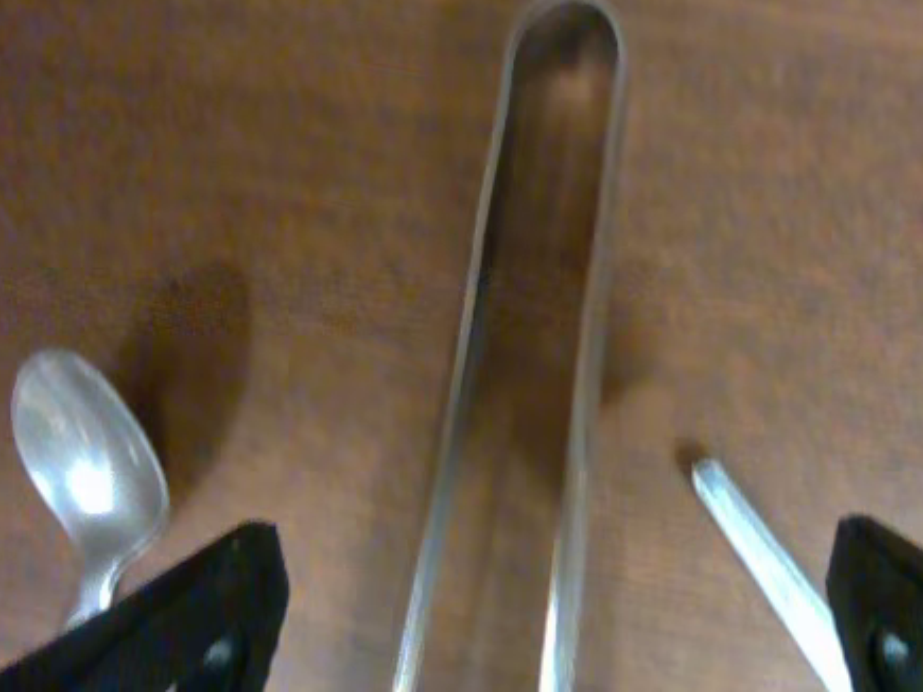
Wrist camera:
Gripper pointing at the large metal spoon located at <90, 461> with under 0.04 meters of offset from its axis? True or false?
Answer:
False.
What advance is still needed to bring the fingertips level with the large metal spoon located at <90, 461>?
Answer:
1.0 inches.
